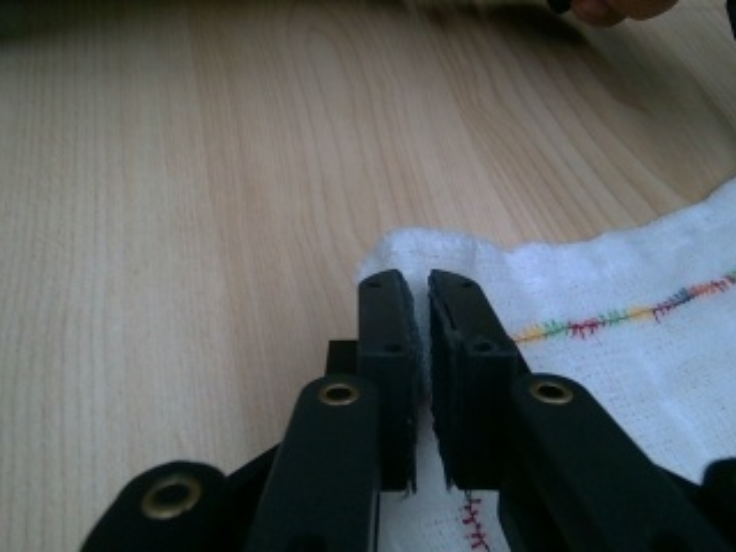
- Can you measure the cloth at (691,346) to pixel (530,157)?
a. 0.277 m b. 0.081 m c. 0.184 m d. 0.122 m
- b.
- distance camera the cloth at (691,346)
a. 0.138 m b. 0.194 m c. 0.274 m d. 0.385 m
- a.
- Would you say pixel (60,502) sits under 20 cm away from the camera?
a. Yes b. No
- a.
